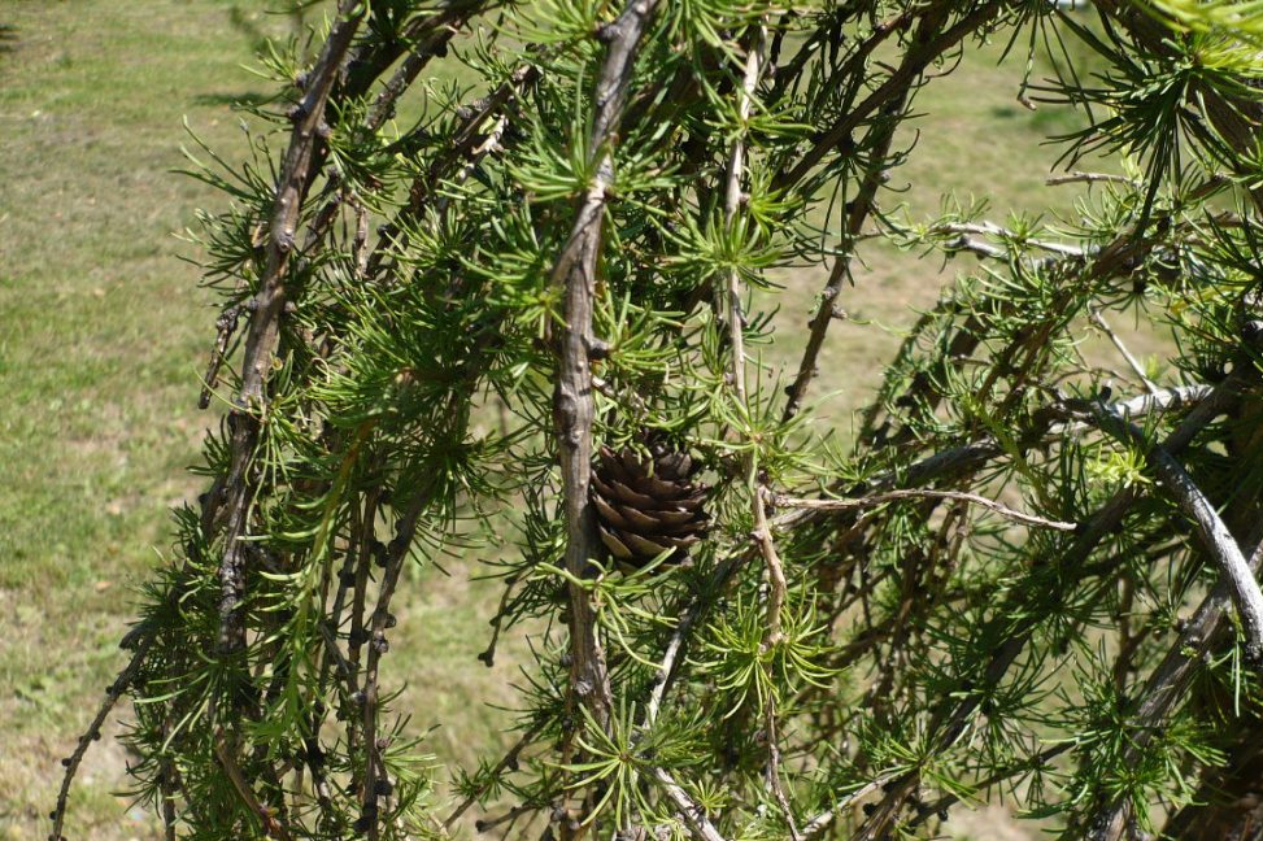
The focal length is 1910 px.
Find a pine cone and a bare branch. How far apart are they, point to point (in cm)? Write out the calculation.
Pine cone: pixel (648, 504), depth ≈ 44.4 cm
Bare branch: pixel (917, 493), depth ≈ 46.4 cm
Gap across the image ≈ 6.4 cm
Depth gap = 46.4 - 44.4 = 2.0 cm
Distance = sqrt(gap across the image^2 + depth gap^2) = sqrt(6.4^2 + 2.0^2) = 6.7 cm
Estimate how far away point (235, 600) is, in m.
0.477
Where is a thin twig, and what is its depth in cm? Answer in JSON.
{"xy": [1226, 560], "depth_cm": 50.5}
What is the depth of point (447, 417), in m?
0.461
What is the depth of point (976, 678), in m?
0.561
